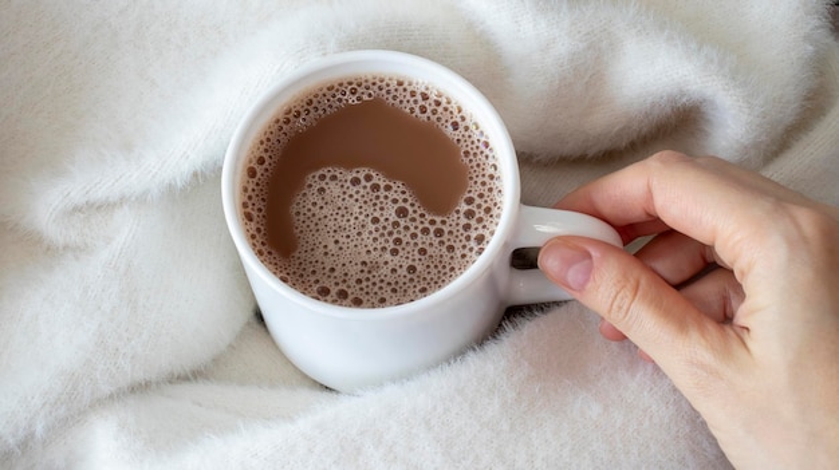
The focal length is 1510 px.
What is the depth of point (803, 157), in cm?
47.6
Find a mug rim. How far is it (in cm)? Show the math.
Pixel: (369, 63)
Opposite edges: (224, 168), (516, 170)
Apparent size = sqrt((516 - 224)**2 + (170 - 168)**2) = 292 px
Real size ~ 8.2 cm
Distance from the camera = focal length * real size / apparent size = 1510 * 8.2 / 292 = 42.4 cm
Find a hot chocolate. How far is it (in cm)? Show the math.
Pixel: (371, 190)
Opposite edges: (243, 206), (497, 177)
Apparent size = sqrt((497 - 243)**2 + (206 - 177)**2) = 256 px
Real size ~ 7.4 cm
Distance from the camera = focal length * real size / apparent size = 1510 * 7.4 / 256 = 43.6 cm
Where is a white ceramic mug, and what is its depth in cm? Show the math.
Pixel: (422, 319)
Opposite edges: (377, 51), (412, 372)
Apparent size = sqrt((412 - 377)**2 + (372 - 51)**2) = 323 px
Real size ~ 9.0 cm
Distance from the camera = focal length * real size / apparent size = 1510 * 9.0 / 323 = 42.1 cm
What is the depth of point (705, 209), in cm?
41.4
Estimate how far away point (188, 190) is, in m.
0.459
